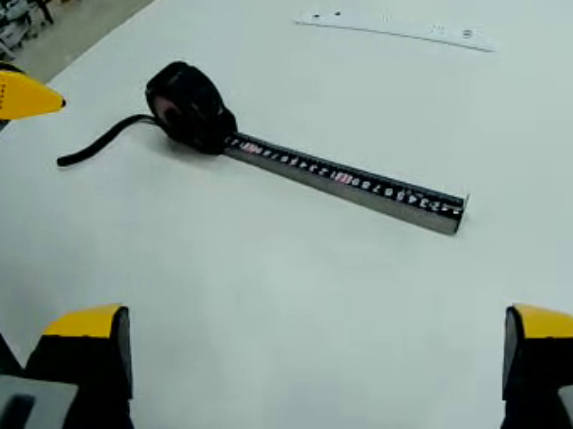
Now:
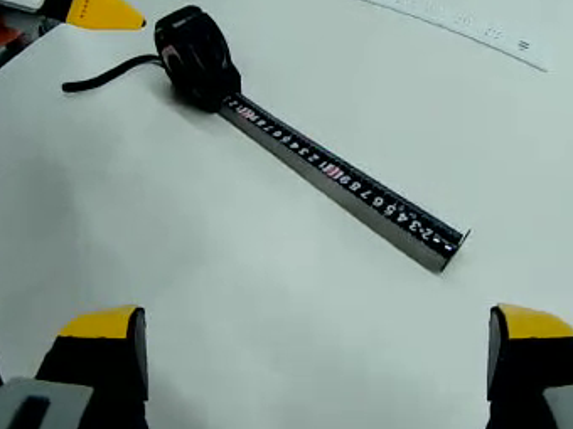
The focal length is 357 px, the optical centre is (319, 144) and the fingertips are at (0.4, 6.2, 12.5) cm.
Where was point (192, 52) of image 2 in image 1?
[191, 104]
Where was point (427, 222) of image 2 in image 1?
[433, 197]
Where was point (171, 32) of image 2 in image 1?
[164, 90]
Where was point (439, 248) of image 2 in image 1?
[449, 215]
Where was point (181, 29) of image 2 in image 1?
[175, 85]
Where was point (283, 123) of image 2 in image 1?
[287, 148]
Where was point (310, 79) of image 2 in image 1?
[294, 106]
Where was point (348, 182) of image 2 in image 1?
[358, 183]
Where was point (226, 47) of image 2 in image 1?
[218, 93]
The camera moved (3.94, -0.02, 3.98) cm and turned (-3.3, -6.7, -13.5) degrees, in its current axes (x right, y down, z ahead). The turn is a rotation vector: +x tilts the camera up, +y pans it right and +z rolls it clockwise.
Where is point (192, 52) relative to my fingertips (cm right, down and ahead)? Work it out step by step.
In image 1: (191, 104)
Lens distortion: small
Without the rotation = (191, 104) rotated by (3.3, 6.7, 13.5) degrees = (250, 61)
Shift in x = 250 − 192 = 58 px
Pixels from centre = 250 − 319 = -69 px
Depth = (focal length × move right − pixels from centre × move ahead) ÷ shift = (357 × 3.94 − (-69) × 3.98) ÷ 58 = (1406.58 − (-274.62)) ÷ 58 = 1681.2 ÷ 58 = 29.0 cm
Right of the camera ≈ -11.0 cm
Down from the camera ≈ -8.0 cm
From the fingertips = (right, down, depth) − fingertips = (-11.0, -8.0, 29.0) − (0.4, 6.2, 12.5) = (-11.4, -14.2, 16.5) cm
Between the fingers? no
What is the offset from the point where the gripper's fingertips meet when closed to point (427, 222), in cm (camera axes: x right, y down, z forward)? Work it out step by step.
In image 1: (433, 197)
Lens distortion: small
Without the rotation = (433, 197) rotated by (3.3, 6.7, 13.5) degrees = (465, 209)
Shift in x = 465 − 427 = 38 px
Pixels from centre = 465 − 319 = 146 px
Depth = (focal length × move right − pixels from centre × move ahead) ÷ shift = (357 × 3.94 − 146 × 3.98) ÷ 38 = (1406.58 − 581.08) ÷ 38 = 825.5 ÷ 38 = 21.7 cm
Right of the camera ≈ 6.9 cm
Down from the camera ≈ 5.1 cm
From the fingertips = (right, down, depth) − fingertips = (6.9, 5.1, 21.7) − (0.4, 6.2, 12.5) = (6.5, -1.1, 9.2) cm
Between the fingers? no
